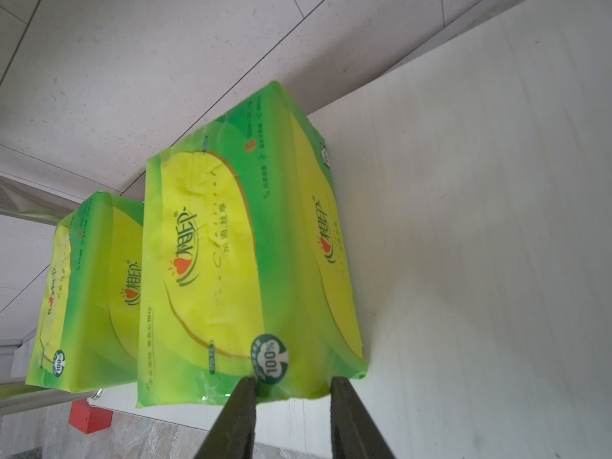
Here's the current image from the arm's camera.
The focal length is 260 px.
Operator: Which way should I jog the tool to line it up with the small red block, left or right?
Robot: left
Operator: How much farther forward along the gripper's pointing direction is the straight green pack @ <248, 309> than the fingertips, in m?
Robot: 0.014
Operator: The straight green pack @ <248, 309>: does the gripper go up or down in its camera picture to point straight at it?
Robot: up
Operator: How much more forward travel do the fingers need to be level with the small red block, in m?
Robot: 0.145
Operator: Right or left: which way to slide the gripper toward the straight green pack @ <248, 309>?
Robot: left
